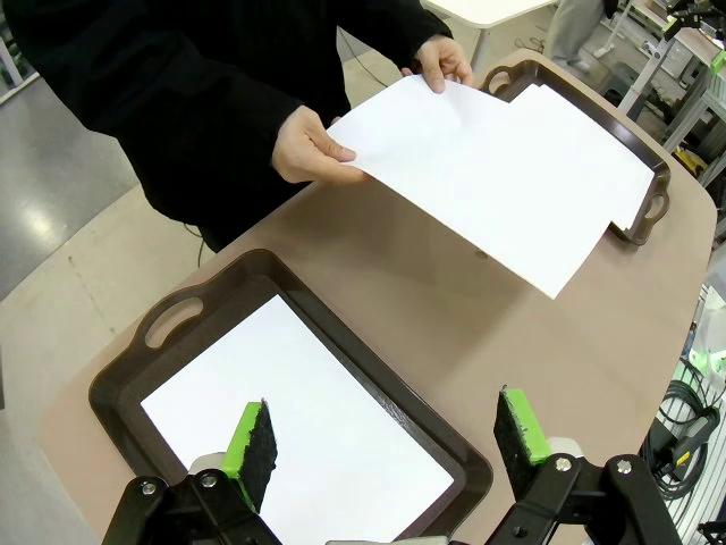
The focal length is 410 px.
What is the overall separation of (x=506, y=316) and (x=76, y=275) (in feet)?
5.341

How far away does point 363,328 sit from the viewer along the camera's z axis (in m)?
0.484

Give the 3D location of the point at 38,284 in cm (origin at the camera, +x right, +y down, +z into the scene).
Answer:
(-138.0, 2.6, 136.4)

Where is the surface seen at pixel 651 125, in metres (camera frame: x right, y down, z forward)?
(1.930, -1.014, 2.103)

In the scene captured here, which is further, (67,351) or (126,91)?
(67,351)

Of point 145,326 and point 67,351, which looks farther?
point 67,351

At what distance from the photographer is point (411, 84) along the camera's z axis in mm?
468

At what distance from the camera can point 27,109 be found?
70.48 inches

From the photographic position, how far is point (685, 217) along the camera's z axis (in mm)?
633

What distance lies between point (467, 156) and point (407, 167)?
6.8 cm

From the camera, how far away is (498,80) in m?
0.711

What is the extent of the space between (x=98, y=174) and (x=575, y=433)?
6.676 feet

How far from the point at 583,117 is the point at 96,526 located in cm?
104.0

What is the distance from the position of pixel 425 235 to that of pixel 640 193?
0.451 metres

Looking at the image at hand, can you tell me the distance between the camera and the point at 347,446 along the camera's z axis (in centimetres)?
41.8

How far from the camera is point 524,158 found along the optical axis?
40.7 cm

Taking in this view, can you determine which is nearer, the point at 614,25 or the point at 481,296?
the point at 481,296

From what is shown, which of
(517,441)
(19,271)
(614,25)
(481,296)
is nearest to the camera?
(517,441)

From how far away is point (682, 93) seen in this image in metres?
2.356

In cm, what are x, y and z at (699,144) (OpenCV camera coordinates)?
(196.9, -77.7, 170.5)

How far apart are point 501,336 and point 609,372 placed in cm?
17.5

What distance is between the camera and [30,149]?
1.664 m

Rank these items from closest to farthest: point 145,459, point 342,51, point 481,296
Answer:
1. point 145,459
2. point 481,296
3. point 342,51
